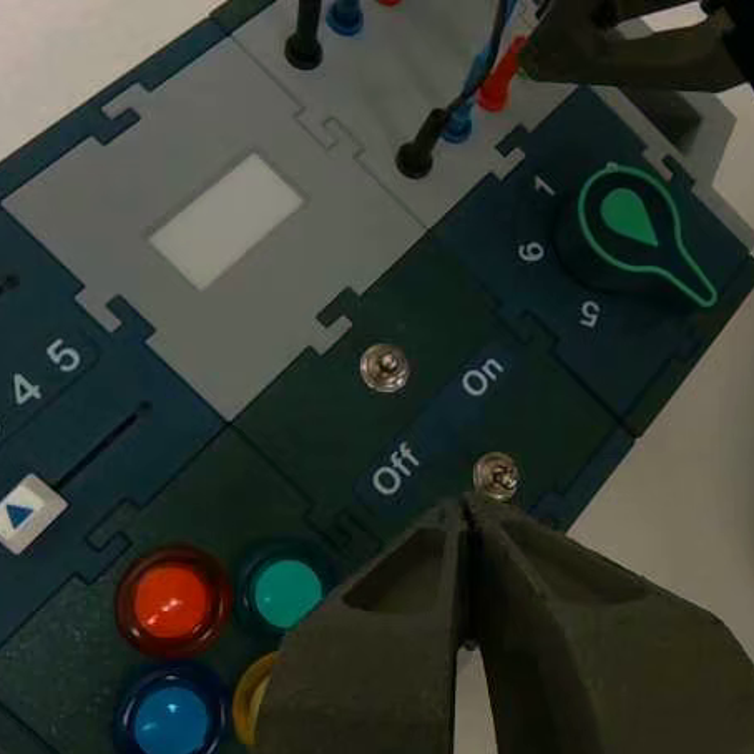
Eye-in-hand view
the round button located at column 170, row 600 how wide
3.2 cm
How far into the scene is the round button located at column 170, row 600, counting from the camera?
20.8 cm
